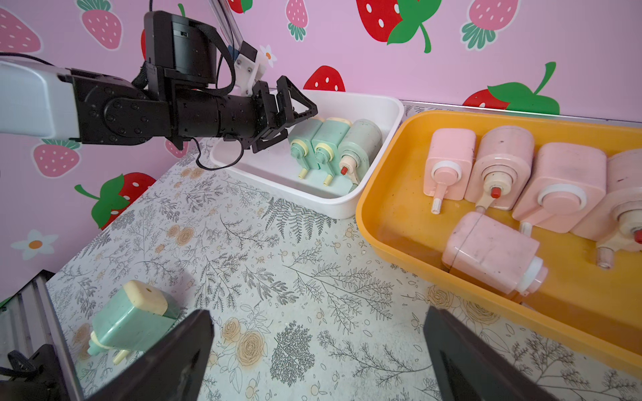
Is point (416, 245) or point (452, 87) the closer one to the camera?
point (416, 245)

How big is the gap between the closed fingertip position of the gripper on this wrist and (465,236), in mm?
199

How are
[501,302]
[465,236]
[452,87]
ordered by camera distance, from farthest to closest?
[452,87] > [465,236] > [501,302]

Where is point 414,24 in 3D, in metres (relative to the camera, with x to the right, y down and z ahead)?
(0.189, -0.309, 0.433)

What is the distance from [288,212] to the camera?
42.0 centimetres

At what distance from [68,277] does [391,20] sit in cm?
83.6

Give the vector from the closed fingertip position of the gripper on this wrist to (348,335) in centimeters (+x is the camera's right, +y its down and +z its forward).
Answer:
(3.9, 10.9, 18.2)

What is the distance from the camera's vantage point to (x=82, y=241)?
55.0 cm

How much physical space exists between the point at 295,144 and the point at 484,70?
37.6cm

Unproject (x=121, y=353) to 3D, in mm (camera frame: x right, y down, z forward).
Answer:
(-285, 214, 329)

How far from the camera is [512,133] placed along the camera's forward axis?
27.1 cm

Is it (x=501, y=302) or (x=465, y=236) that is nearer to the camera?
(x=501, y=302)

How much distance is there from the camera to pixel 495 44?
1.272 ft

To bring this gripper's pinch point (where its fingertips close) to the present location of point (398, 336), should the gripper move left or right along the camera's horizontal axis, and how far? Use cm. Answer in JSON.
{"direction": "right", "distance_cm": 9.4}

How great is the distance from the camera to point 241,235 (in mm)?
416

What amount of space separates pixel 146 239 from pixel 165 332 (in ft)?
0.739

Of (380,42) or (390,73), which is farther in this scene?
(390,73)

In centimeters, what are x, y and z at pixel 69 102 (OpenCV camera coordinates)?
(-23.0, -8.1, 20.9)

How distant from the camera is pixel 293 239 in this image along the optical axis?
0.380 metres

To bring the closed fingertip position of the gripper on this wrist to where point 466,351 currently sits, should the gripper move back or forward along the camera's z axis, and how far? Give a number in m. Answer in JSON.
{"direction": "back", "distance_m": 0.022}

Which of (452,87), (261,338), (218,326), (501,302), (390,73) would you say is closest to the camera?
(501,302)

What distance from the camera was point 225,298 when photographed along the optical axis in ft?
1.153

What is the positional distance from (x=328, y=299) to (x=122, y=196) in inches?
23.90

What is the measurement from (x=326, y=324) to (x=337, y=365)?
42 millimetres

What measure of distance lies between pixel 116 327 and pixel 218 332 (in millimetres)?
123

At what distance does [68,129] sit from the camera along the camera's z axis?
21.4 centimetres

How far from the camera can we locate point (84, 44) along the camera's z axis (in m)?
0.463
